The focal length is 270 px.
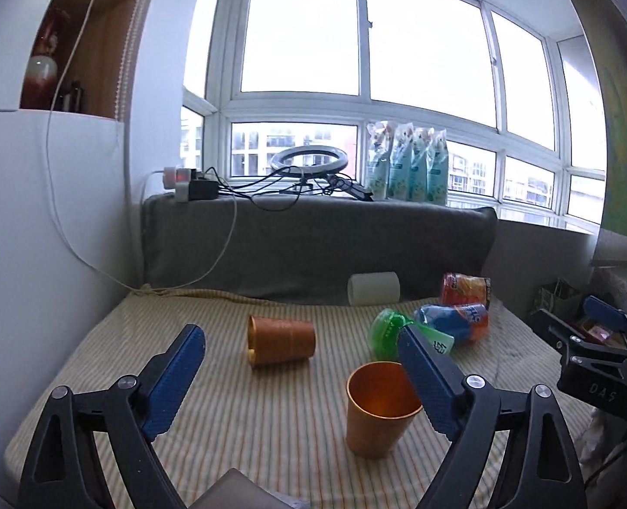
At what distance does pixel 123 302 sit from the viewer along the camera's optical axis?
1.467ft

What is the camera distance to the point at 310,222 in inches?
21.10

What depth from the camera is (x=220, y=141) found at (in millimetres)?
1164

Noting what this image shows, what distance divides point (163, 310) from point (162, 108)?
0.562 m

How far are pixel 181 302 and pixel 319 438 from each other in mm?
389

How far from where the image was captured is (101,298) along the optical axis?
0.418 m

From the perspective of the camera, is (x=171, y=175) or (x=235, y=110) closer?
(x=171, y=175)

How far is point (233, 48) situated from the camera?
3.331 ft

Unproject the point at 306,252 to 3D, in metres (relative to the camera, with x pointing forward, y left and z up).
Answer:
(0.550, 0.014, 0.004)

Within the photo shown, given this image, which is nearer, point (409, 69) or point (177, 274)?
point (177, 274)

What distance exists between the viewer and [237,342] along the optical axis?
15.53 inches

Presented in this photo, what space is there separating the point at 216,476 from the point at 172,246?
0.477 metres

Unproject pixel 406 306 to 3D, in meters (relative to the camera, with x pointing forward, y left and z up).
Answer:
(0.518, -0.190, -0.107)

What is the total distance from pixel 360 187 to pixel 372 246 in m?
0.148

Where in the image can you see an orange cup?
(375, 412)

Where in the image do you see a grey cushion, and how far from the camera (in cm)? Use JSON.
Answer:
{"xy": [315, 248], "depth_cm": 54.9}

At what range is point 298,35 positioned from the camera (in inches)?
41.16

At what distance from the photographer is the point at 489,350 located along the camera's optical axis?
358 mm

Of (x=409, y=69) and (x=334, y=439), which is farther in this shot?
(x=409, y=69)
